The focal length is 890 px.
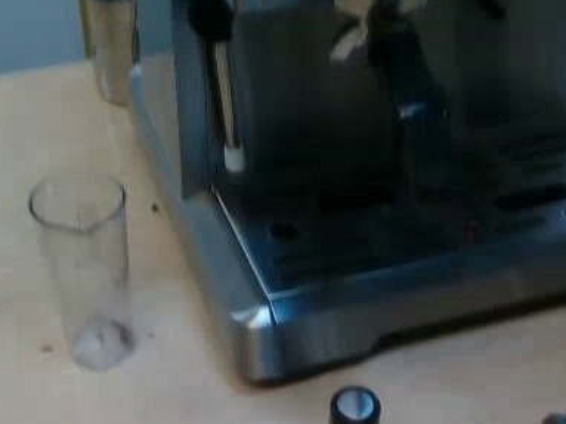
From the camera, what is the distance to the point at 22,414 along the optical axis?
503 millimetres

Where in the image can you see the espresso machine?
(418,207)

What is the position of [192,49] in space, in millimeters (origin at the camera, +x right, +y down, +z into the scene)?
(-53, -94, 530)

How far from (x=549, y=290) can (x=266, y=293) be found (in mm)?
179

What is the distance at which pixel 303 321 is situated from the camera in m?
0.499

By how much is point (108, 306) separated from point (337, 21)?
212 mm

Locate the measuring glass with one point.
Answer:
[86,268]

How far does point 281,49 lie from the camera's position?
0.539 meters

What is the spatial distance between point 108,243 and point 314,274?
0.398 ft

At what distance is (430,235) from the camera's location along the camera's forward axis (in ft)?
1.808

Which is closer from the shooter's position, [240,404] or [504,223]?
[240,404]

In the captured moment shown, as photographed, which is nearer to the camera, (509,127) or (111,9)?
(509,127)

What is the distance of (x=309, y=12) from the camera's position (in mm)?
530

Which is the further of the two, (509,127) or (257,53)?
(509,127)

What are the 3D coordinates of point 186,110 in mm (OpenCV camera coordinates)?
(-59, -62, 551)

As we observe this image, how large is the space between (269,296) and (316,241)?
0.185 feet

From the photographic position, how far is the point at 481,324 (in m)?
0.572

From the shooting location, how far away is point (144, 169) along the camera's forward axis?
695 mm

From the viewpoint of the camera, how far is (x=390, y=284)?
52.0 centimetres
